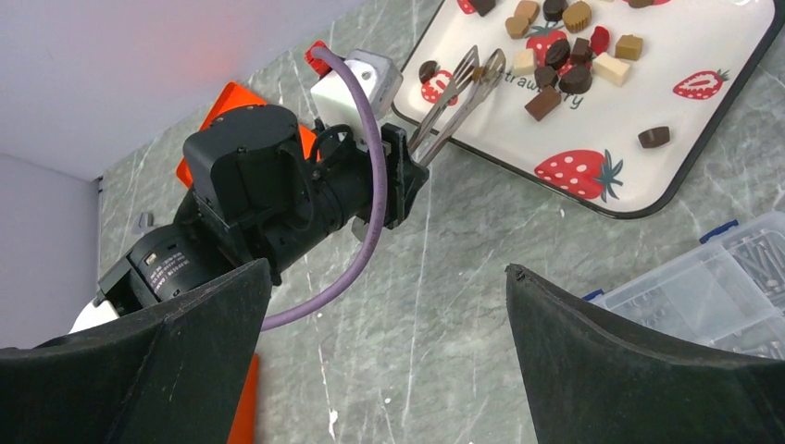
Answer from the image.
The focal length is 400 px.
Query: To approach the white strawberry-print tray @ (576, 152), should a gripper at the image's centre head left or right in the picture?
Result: right
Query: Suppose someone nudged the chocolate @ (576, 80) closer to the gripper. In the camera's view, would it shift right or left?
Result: left
